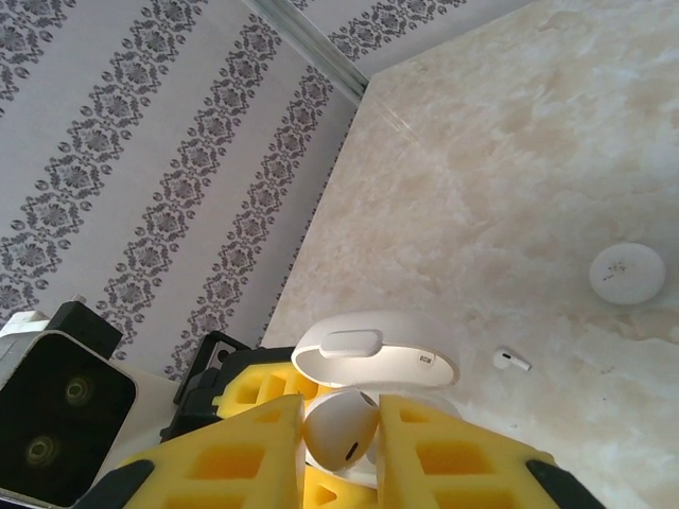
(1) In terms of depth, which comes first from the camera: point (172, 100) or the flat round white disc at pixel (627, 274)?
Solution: The flat round white disc at pixel (627, 274).
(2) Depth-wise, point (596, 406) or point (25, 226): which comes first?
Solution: Point (596, 406).
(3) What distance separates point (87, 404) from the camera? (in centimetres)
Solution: Roughly 15.8 cm.
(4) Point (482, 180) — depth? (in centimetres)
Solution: Roughly 48.5 cm.
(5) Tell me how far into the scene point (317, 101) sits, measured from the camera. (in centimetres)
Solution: Roughly 81.9 cm.
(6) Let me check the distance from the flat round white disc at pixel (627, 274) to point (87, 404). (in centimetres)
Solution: Roughly 35.0 cm.
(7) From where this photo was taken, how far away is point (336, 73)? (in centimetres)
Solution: Roughly 82.8 cm.
